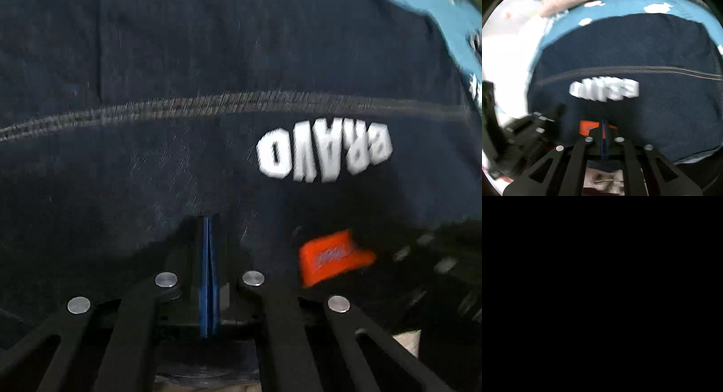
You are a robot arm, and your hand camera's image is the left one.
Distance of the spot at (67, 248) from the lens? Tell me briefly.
Looks like 10.9 cm.
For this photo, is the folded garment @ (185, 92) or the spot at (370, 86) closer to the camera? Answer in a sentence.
Pretty sure it's the folded garment @ (185, 92).
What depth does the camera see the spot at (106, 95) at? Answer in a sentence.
The camera is 12.1 cm from the spot at (106, 95).
